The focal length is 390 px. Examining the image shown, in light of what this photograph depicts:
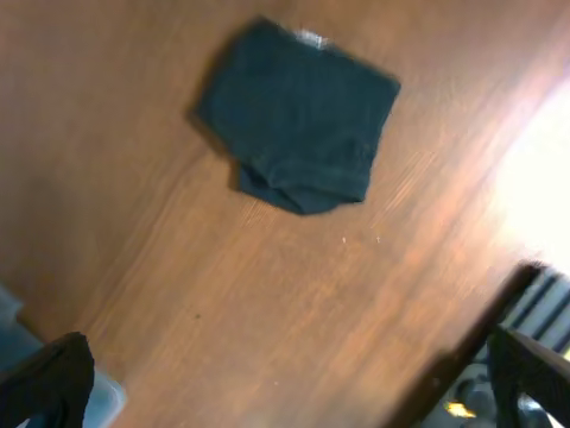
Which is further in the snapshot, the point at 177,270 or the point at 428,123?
the point at 177,270

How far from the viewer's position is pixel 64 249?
433 millimetres

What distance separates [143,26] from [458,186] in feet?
1.164

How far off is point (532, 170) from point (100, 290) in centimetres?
45.6

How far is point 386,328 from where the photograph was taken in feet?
1.249

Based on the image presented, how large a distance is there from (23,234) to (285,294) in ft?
1.041

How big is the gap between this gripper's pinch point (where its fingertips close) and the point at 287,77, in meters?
0.289

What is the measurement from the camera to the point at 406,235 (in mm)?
370

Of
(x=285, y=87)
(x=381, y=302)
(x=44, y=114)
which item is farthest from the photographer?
(x=44, y=114)

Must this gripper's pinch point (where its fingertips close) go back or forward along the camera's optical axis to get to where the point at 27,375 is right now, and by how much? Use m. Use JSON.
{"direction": "back", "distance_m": 0.023}

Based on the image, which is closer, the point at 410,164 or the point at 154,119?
the point at 410,164

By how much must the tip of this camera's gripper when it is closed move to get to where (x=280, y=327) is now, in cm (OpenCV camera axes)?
(-0.2, 8.2, 30.3)

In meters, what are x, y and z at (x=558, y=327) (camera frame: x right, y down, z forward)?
(0.239, 0.099, 0.340)

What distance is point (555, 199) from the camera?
34.7 cm

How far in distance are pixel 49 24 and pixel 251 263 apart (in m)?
0.345

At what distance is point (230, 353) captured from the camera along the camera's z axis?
41.0cm

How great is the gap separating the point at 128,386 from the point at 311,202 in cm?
30.0

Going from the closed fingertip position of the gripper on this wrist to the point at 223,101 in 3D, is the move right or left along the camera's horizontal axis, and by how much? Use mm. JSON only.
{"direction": "left", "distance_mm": 53}

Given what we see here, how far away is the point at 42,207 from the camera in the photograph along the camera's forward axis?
435mm

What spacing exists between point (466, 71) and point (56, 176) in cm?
43.9

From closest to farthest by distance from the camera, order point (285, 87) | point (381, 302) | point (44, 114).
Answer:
1. point (285, 87)
2. point (381, 302)
3. point (44, 114)

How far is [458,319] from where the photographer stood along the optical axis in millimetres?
369

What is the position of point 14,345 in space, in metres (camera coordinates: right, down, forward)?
(-0.298, 0.145, 0.414)

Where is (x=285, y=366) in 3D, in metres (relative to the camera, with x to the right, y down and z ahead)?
(0.001, 0.159, 0.401)

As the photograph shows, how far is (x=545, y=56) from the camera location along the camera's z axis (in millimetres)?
338

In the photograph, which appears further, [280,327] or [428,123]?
[280,327]

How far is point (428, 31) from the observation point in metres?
0.352
